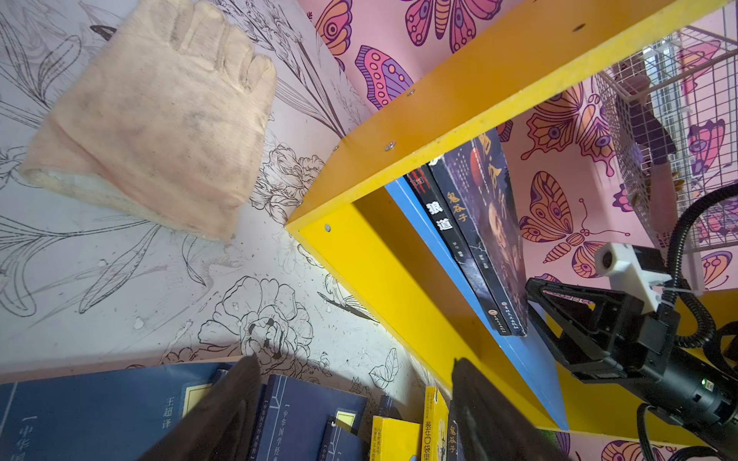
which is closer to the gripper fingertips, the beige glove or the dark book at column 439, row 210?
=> dark book
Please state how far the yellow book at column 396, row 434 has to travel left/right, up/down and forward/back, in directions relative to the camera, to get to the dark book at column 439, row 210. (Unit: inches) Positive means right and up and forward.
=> [+1.1, +8.3, -1.8]
